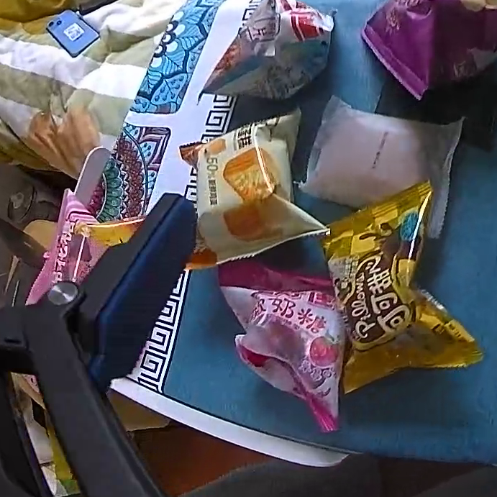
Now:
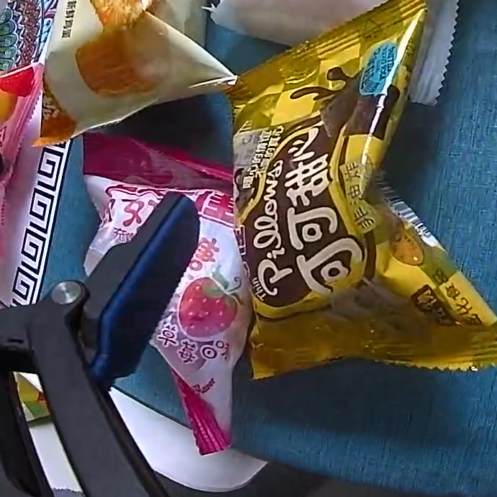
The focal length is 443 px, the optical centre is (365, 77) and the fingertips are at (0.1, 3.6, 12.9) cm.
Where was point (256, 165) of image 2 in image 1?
[347, 276]
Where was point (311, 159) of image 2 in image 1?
[379, 271]
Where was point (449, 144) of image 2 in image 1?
[448, 258]
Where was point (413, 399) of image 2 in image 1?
[433, 386]
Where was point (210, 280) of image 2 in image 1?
[324, 337]
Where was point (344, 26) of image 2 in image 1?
[387, 199]
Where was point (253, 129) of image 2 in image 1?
[340, 257]
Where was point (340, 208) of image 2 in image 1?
[398, 292]
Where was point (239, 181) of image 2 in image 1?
[338, 285]
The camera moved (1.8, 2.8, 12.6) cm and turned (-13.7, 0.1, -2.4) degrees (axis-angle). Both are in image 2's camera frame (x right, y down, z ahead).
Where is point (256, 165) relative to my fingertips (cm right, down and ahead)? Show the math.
Match in image 1: (347, 276)
Lens distortion: significant, but it mostly cancels in the depth
Without the rotation = (347, 276) rotated by (13.7, -0.1, 2.4) degrees = (342, 158)
Disparity in x = 342 − 256 = 86 px
Pixels from centre = 342 − 365 = -23 px
Depth = (focal length × move right − pixels from centre × move ahead) ÷ disparity = (443 × 1.8 − (-23) × 12.6) ÷ 86 = (797.4 − (-289.8)) ÷ 86 = 1087.2 ÷ 86 = 12.6 cm
Right of the camera = (x − centre x) × depth ÷ focal length = (256 − 365) × 12.6 ÷ 443 = -3.1 cm
Down from the camera = (y − centre y) × depth ÷ focal length = (165 − 77) × 12.6 ÷ 443 = 2.5 cm
From the fingertips = (right, down, depth) − fingertips = (-3.1, 2.5, 12.6) − (0.1, 3.6, 12.9) = (-3.2, -1.1, -0.3) cm
Between the fingers? maybe
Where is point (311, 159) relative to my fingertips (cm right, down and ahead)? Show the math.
Match in image 1: (379, 271)
Lens distortion: significant, but it mostly cancels in the depth
Without the rotation = (379, 271) rotated by (13.7, -0.1, 2.4) degrees = (372, 155)
Disparity in x = 372 − 311 = 61 px
Pixels from centre = 372 − 365 = 7 px
Depth = (focal length × move right − pixels from centre × move ahead) ÷ disparity = (443 × 1.8 − 7 × 12.6) ÷ 61 = (797.4 − 88.2) ÷ 61 = 709.2 ÷ 61 = 11.6 cm
Right of the camera = (x − centre x) × depth ÷ focal length = (311 − 365) × 11.6 ÷ 443 = -1.4 cm
Down from the camera = (y − centre y) × depth ÷ focal length = (159 − 77) × 11.6 ÷ 443 = 2.1 cm
From the fingertips = (right, down, depth) − fingertips = (-1.4, 2.1, 11.6) − (0.1, 3.6, 12.9) = (-1.5, -1.5, -1.3) cm
Between the fingers? maybe
